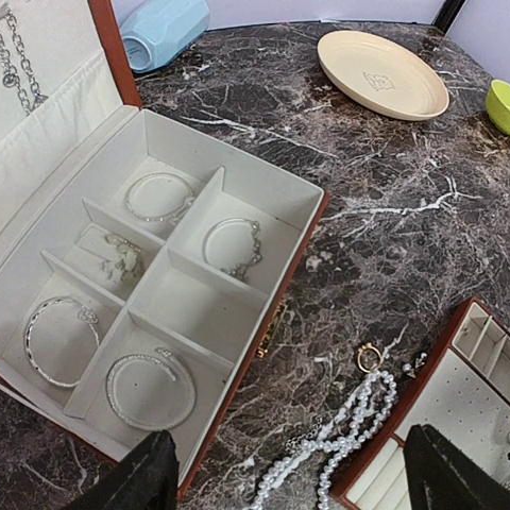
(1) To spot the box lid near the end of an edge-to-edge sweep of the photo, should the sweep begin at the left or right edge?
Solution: right
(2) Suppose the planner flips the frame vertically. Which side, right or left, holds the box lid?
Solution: left
